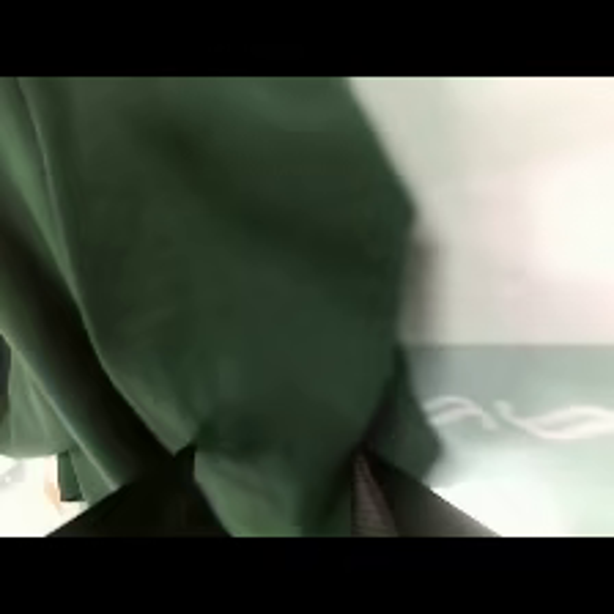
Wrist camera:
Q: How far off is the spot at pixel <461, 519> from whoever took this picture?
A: 14.0 centimeters from the camera.
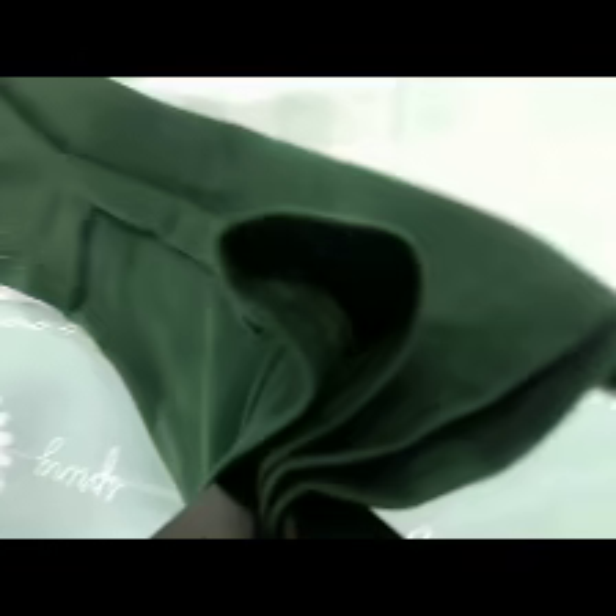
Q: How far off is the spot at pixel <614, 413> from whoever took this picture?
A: 33.5 centimeters from the camera.
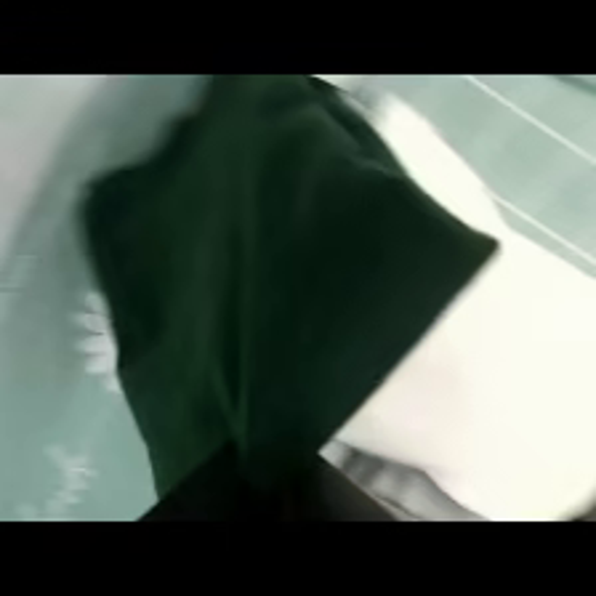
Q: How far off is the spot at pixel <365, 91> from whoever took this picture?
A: 43.0 centimeters from the camera.
